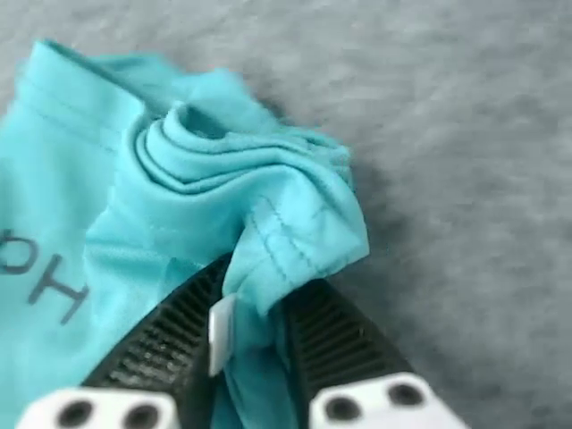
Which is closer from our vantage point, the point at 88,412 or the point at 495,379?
the point at 88,412

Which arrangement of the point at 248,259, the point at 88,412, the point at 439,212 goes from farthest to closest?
the point at 439,212
the point at 248,259
the point at 88,412

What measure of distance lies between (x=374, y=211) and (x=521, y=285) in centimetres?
5.3

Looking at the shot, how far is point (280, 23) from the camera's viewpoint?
17.0cm

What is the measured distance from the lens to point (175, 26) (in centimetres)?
18.0

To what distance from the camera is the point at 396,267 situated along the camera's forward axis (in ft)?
0.470

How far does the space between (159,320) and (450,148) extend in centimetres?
11.4

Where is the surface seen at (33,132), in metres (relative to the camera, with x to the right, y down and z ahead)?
(-0.093, -0.029, 0.154)

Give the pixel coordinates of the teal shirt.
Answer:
(135, 178)

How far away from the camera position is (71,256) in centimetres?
15.0

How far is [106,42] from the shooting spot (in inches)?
7.31

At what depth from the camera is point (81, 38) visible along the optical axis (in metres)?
0.189

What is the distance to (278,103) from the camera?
163 millimetres

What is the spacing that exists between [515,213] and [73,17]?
206 mm

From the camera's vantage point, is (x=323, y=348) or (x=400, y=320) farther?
(x=400, y=320)

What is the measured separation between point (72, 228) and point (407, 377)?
0.127 meters

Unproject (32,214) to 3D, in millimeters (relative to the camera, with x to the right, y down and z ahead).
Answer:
(-93, 2, 153)

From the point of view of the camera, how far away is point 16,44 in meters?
0.196
